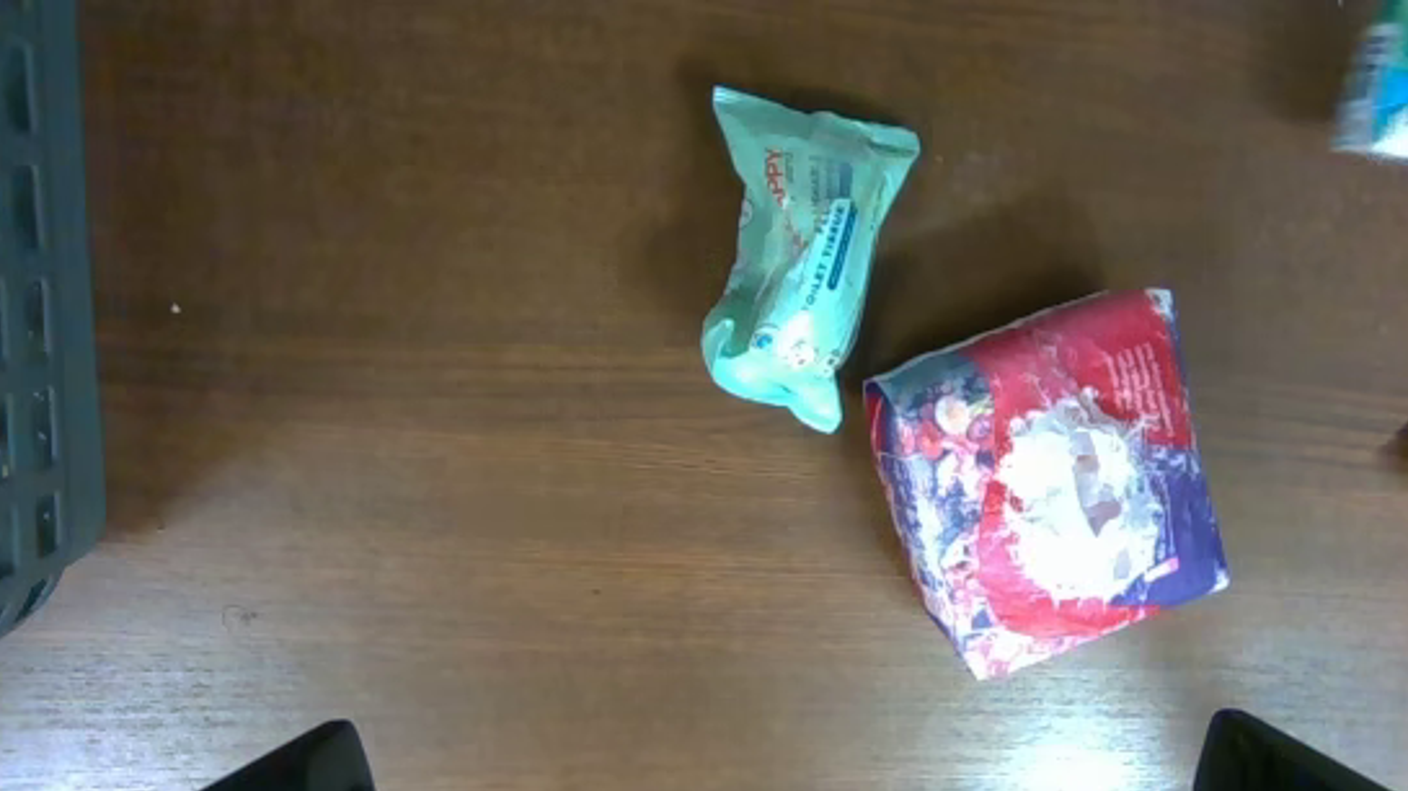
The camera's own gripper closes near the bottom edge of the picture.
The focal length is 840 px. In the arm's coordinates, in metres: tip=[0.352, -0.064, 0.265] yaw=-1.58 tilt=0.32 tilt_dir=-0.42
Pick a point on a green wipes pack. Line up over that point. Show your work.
Green wipes pack: pixel (820, 164)
Where the gripper would land: (702, 443)
Offset right in the image: about 0.042 m
Offset up in the image: about 0.110 m
Image right, in the arm's axes = (cos(yaw), sin(yaw)) = (cos(-1.58), sin(-1.58)) = (-0.009, -1.000)
Image up, in the arm's axes = (-sin(yaw), cos(yaw)) = (1.000, -0.009)
Move = offset right * image right + offset up * image up = 0.042 * (-0.009, -1.000) + 0.110 * (1.000, -0.009) = (0.110, -0.043) m
New position = tip + move = (0.352, -0.064) + (0.110, -0.043) = (0.462, -0.107) m
Length of the move = sqrt(0.110^2 + (-0.043)^2) = 0.118 m
Lined up to begin with (within 0.02 m)? 0.118 >= 0.02, so no
